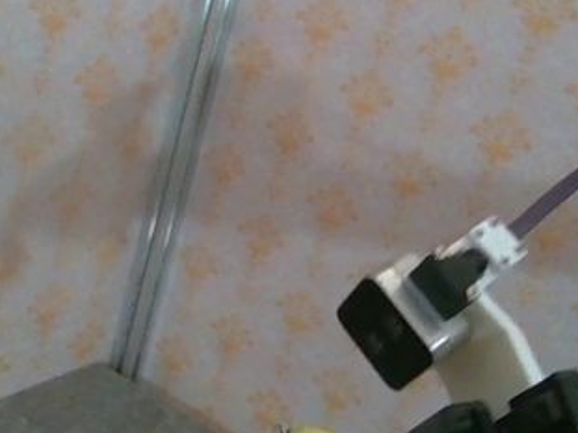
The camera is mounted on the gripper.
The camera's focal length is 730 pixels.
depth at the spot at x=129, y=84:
761 mm
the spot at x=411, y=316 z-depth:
272 mm
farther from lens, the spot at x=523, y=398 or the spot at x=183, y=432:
The spot at x=183, y=432
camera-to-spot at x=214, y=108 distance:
837 mm
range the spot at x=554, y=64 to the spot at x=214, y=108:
370 mm
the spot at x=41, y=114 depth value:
675 mm
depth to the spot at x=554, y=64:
658 mm
